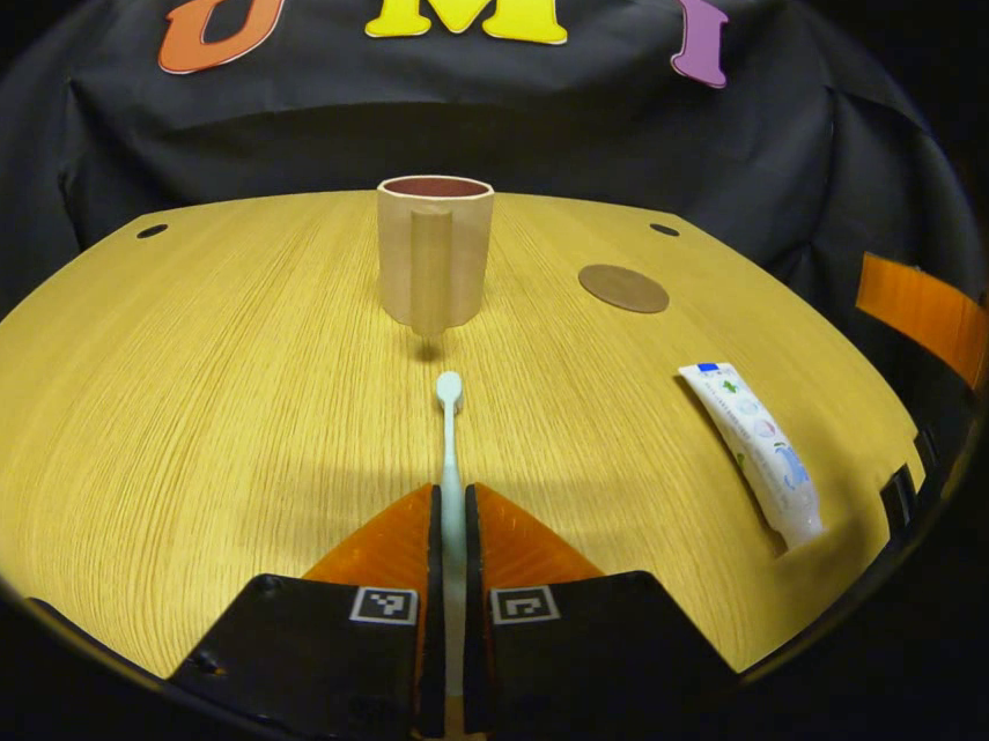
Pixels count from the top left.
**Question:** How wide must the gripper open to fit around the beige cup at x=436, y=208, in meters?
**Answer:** ~0.069 m

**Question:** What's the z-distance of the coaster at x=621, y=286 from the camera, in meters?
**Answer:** ~0.326 m

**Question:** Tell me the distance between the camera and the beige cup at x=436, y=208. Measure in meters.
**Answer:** ~0.185 m

